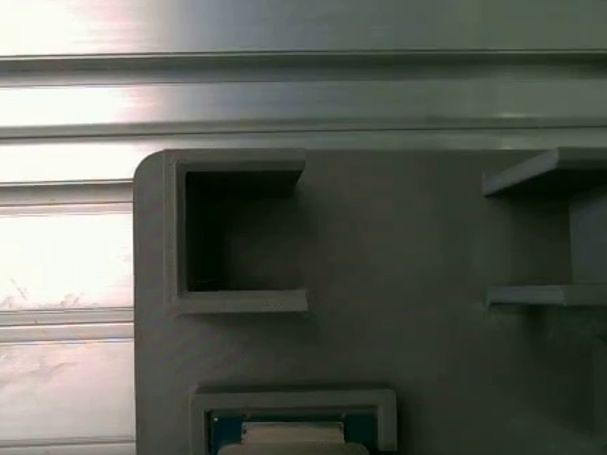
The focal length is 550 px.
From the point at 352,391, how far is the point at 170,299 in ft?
0.207

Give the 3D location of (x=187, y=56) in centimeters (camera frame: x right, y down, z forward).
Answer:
(-3.7, -5.4, 17.5)

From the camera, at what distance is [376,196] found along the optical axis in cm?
17.1

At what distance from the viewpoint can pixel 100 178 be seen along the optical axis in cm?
16.8

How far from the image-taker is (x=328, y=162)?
0.170 m

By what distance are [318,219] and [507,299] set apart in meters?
0.059

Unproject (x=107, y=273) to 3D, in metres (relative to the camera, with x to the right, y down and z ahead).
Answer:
(-0.061, 0.014, 0.165)

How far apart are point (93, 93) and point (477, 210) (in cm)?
12.6

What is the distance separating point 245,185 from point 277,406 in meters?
0.062

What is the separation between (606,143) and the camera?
18.9cm

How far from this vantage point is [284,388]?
0.509ft

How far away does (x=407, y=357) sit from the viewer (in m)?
0.166

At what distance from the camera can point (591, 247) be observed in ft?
0.546

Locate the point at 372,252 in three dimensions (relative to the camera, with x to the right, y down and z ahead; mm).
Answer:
(21, 8, 168)

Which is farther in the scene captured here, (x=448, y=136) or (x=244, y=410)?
(x=448, y=136)

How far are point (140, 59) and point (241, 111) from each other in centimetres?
3.6

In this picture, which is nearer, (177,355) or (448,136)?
(177,355)

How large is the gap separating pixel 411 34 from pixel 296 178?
0.250 ft

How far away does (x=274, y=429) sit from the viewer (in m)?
0.147

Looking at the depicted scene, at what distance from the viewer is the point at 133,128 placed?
6.74 inches

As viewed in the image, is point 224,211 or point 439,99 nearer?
point 224,211
